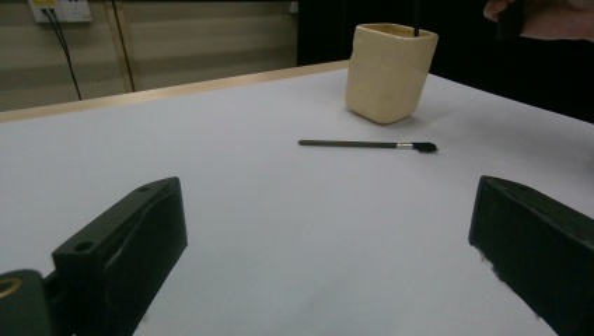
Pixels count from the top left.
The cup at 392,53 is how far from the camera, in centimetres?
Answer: 34 centimetres
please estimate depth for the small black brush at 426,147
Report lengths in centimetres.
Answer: 35 centimetres
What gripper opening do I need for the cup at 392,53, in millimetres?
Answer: 97 millimetres
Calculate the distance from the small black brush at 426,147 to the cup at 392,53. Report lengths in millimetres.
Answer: 114 millimetres
